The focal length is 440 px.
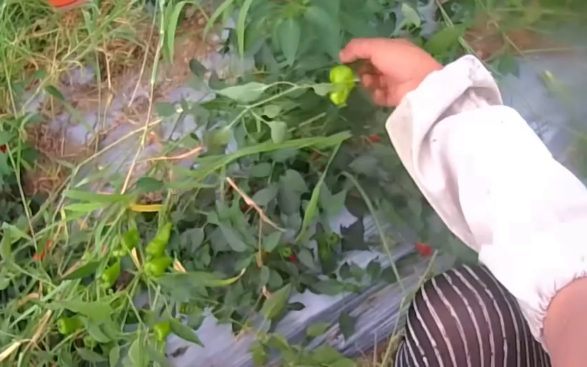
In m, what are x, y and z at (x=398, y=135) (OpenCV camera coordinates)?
(0.106, -0.050, 0.433)

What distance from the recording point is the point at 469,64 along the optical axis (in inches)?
14.67

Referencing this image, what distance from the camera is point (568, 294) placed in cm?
24.9

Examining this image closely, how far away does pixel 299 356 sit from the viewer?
636 millimetres

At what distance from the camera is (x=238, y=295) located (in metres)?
0.595

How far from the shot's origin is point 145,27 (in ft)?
2.961

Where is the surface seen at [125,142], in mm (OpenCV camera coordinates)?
(-344, -95, 847)

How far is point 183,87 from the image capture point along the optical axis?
88.7 centimetres

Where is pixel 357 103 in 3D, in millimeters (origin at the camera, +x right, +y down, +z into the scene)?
(81, -104, 553)

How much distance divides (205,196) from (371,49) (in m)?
0.381

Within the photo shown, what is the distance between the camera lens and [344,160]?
619 mm

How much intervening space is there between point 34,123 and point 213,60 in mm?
470

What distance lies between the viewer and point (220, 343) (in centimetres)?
64.8

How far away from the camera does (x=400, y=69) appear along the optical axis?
0.432 m

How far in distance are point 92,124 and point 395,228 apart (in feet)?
2.229
